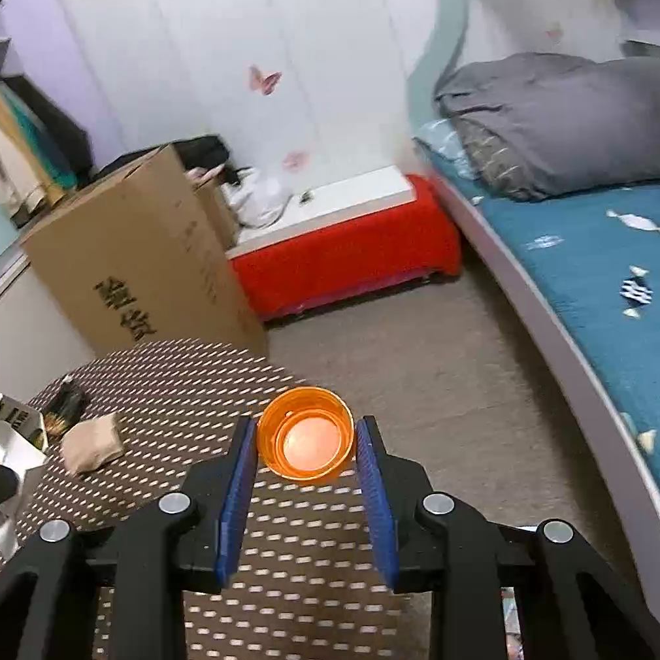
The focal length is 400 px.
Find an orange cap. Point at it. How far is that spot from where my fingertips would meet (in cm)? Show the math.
Where the fingertips would meet: at (310, 439), depth: about 12.9 cm
Orange cap: at (306, 438), depth: about 12.1 cm
Forward = object depth - fingertip depth = 12.1 - 12.9 = -0.8 cm
Right of the fingertips: about -0.1 cm
Down from the fingertips: about -0.3 cm
Total distance = sqrt(forward^2 + right^2 + down^2) = sqrt((-0.8)^2 + (-0.1)^2 + (-0.3)^2) = 0.9 cm
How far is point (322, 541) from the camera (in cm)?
20.8
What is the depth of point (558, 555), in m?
0.056
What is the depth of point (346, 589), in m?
0.181
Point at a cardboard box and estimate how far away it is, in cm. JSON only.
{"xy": [132, 261], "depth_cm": 97.8}
